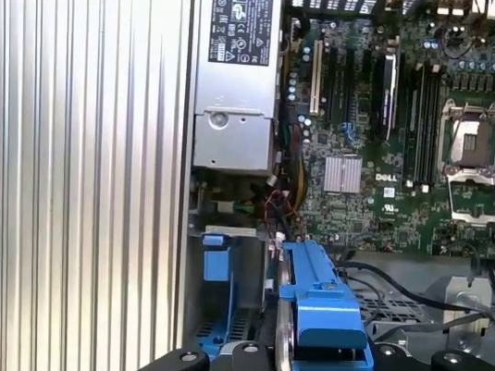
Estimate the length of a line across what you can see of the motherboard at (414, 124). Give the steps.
True span ≈ 28.6 cm
Edges: (406, 252), (421, 19)
Apparent span = √((421 - 406)² + (252 - 19)²) = 233 px
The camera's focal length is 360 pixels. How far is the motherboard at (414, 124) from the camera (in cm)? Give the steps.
Depth = focal length · true span / apparent span = 360 · 28.6 / 233 = 44.2 cm
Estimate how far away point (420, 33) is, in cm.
43.9
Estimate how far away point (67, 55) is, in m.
0.46
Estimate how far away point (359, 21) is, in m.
0.44
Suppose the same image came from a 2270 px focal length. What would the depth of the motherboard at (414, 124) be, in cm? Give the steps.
Depth = focal length · true span / apparent span = 2270 · 28.6 / 233 = 278.6 cm
